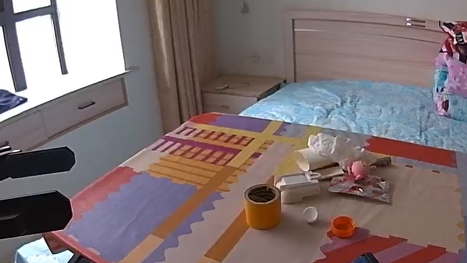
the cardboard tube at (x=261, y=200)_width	4.5 centimeters
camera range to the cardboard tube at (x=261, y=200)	42.5 centimeters
